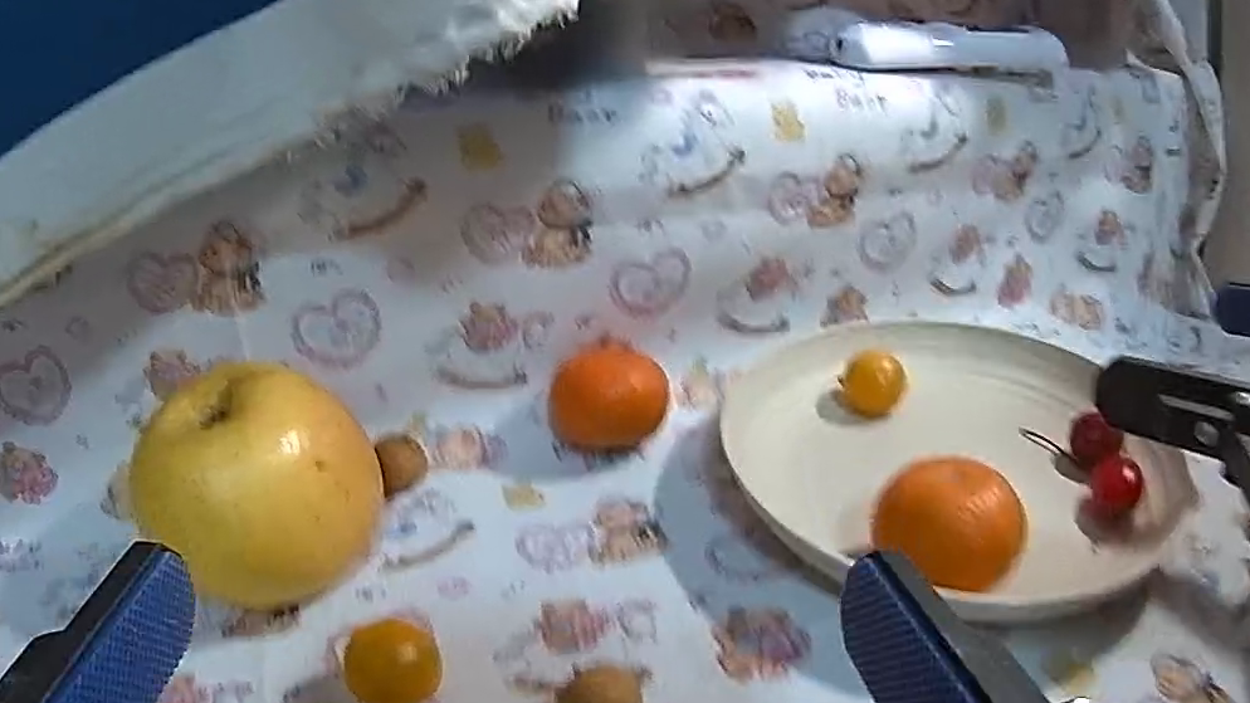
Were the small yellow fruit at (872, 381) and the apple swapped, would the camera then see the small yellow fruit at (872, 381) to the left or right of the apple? Left.
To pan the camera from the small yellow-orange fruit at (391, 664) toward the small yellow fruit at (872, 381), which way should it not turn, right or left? Left.
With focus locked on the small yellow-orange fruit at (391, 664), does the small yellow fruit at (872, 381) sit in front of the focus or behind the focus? Behind the focus.
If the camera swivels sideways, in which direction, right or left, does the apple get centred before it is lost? Left.
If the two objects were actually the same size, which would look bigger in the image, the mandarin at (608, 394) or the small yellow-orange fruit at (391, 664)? The small yellow-orange fruit.
